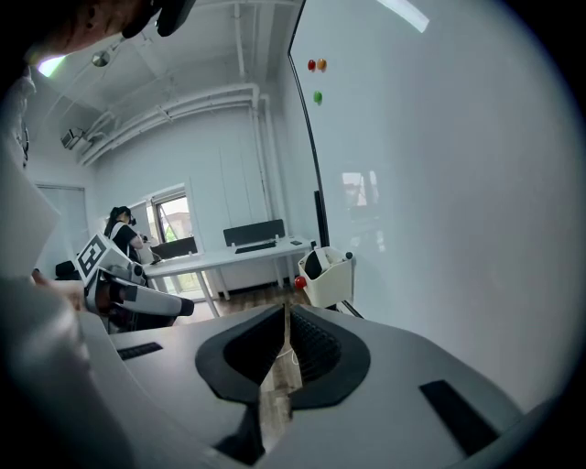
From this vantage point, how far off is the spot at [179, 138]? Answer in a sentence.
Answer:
The distance from the camera to the spot at [179, 138] comes out to 146cm.
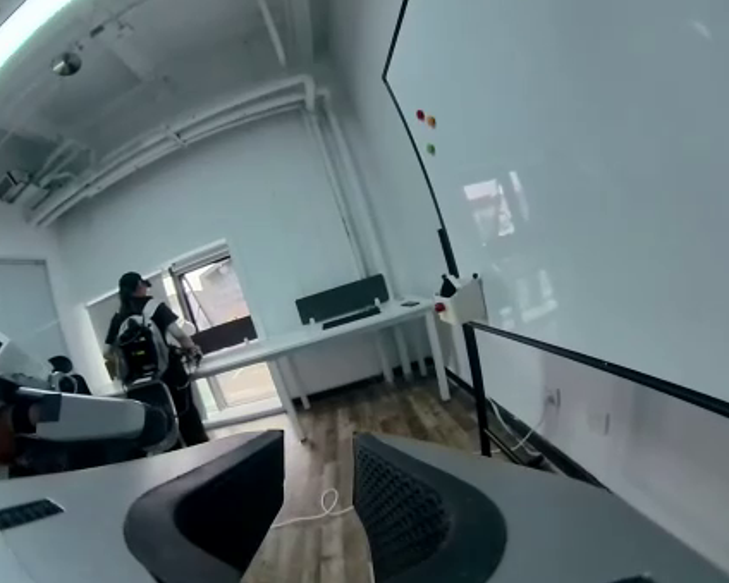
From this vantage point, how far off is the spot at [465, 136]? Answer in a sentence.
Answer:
The distance from the camera to the spot at [465, 136] comes out to 55cm.
